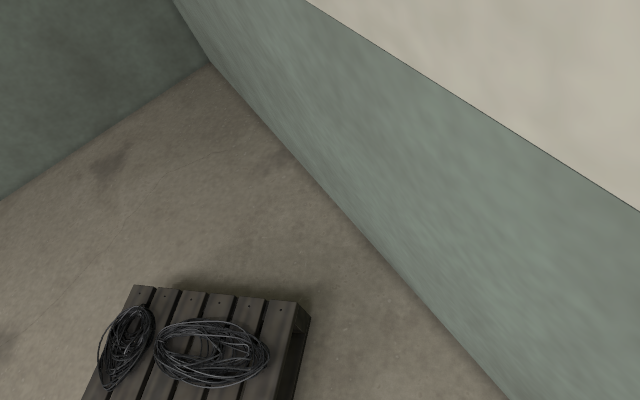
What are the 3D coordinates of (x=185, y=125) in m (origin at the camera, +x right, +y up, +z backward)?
(-0.658, 0.365, -2.076)

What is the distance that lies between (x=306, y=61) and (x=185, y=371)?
3.036 ft

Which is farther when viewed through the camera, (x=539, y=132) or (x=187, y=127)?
(x=187, y=127)

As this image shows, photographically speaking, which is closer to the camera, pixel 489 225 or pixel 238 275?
pixel 489 225

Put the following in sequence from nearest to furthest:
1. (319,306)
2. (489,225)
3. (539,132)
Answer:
(539,132)
(489,225)
(319,306)

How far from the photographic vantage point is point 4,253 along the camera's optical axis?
195.4cm

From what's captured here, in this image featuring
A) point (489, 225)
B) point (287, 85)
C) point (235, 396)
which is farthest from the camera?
point (235, 396)

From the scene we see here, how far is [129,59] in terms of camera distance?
2.11 m

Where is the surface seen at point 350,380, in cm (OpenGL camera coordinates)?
(8.5, -50.4, -118.4)

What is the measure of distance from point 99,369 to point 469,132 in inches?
52.10

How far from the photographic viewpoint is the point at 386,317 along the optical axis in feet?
4.11

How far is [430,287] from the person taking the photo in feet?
3.35

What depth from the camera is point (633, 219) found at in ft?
0.95

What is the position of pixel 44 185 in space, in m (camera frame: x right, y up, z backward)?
(-1.402, 0.074, -2.158)

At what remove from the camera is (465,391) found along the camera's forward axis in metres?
1.08

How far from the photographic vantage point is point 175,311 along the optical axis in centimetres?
132.6

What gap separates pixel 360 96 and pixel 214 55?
154.5 cm

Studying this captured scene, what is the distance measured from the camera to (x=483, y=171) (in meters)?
0.43

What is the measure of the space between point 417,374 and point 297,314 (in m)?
0.36

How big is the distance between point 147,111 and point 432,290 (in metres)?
1.84

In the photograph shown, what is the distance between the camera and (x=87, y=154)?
219.5 centimetres

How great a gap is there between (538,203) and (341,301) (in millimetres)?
1002
